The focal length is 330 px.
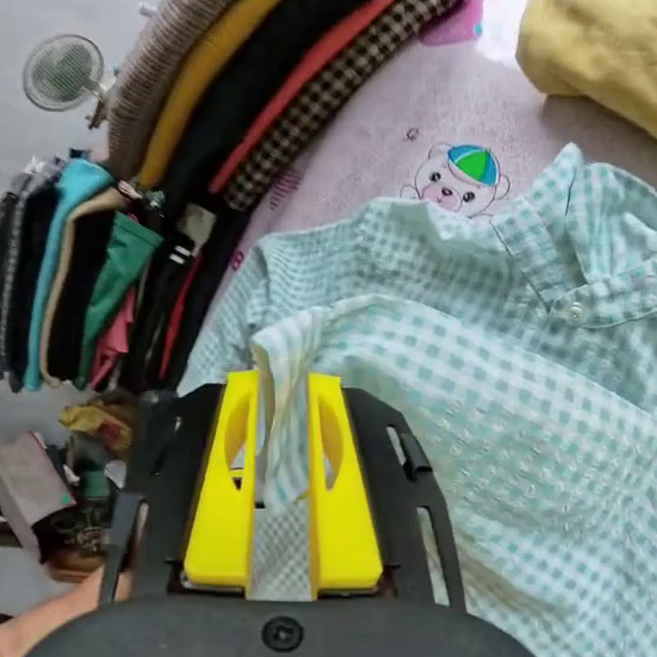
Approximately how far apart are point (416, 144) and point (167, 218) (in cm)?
54.0

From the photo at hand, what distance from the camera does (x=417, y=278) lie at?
387 millimetres

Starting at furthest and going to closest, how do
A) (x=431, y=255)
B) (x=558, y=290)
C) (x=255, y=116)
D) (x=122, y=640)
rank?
(x=255, y=116) → (x=431, y=255) → (x=558, y=290) → (x=122, y=640)

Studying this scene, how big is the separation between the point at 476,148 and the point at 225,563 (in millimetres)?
471

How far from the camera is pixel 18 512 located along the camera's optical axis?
70.04 inches

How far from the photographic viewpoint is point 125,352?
2.342 ft

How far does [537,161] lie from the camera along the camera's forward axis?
318 millimetres

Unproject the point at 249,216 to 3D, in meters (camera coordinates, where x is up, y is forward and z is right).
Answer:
(0.254, 0.715, -0.169)

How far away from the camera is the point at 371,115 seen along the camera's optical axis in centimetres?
51.5

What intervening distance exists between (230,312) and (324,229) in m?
0.236

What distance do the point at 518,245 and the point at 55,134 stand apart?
233.3 cm

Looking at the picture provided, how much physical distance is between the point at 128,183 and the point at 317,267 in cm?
49.6

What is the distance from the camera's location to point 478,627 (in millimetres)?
41

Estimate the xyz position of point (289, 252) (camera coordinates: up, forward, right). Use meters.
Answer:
(0.130, 0.557, -0.064)

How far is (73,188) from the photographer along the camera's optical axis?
1.820 feet

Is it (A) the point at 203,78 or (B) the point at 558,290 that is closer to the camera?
(B) the point at 558,290

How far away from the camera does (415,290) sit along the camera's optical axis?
38.5 cm

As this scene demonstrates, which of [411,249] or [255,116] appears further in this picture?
[255,116]

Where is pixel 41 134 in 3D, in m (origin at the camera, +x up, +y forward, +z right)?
(1.241, 1.316, -1.603)

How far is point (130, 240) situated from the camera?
632 millimetres

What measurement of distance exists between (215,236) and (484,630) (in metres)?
0.815

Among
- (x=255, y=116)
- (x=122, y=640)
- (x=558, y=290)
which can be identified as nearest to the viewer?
(x=122, y=640)
